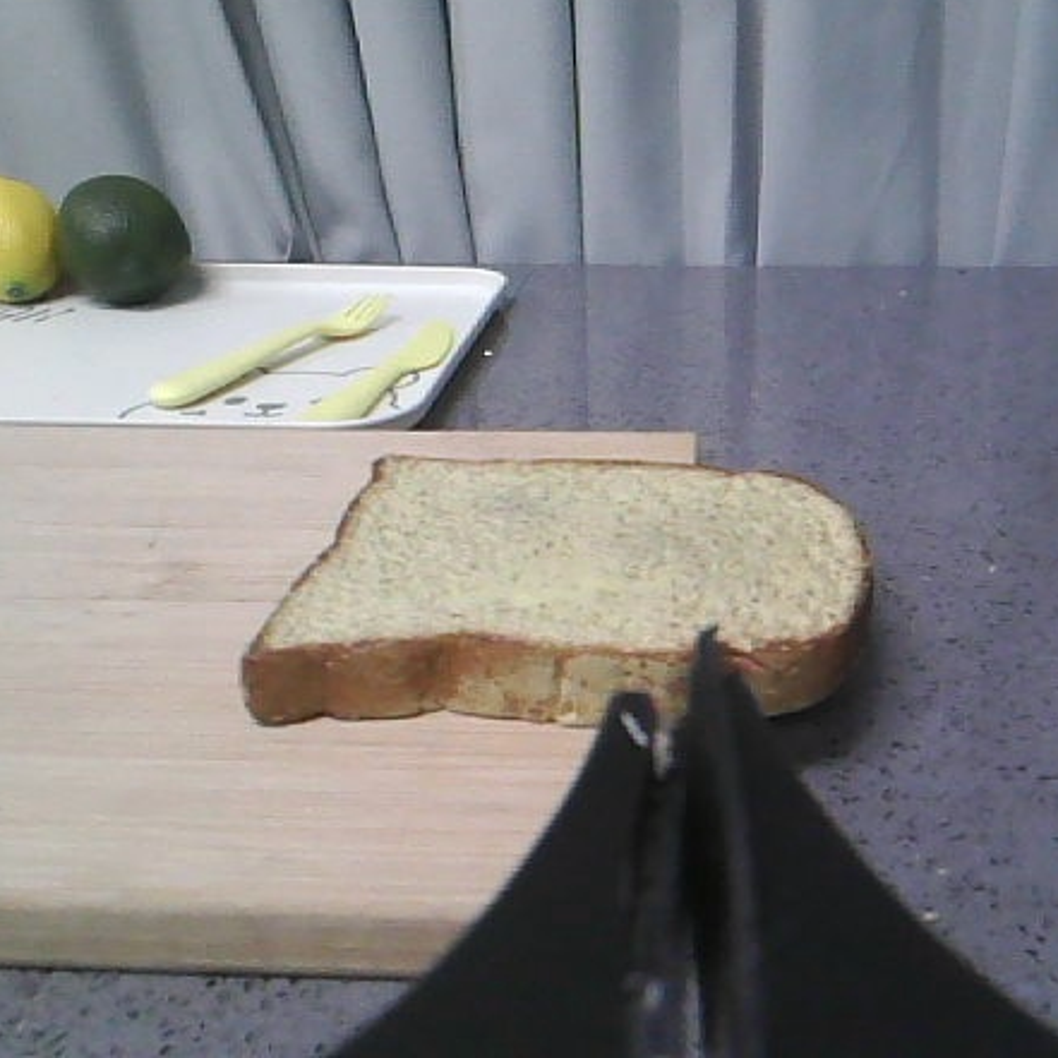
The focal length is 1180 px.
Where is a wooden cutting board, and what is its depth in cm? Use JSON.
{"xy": [104, 816], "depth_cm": 23.6}
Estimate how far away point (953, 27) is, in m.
0.716
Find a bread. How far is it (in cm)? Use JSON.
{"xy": [478, 588], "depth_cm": 28.5}
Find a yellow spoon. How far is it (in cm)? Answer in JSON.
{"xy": [430, 344], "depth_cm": 57.8}
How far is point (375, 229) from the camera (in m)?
0.772
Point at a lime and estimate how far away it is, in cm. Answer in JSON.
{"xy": [125, 248], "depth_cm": 62.9}
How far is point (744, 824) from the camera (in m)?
0.086
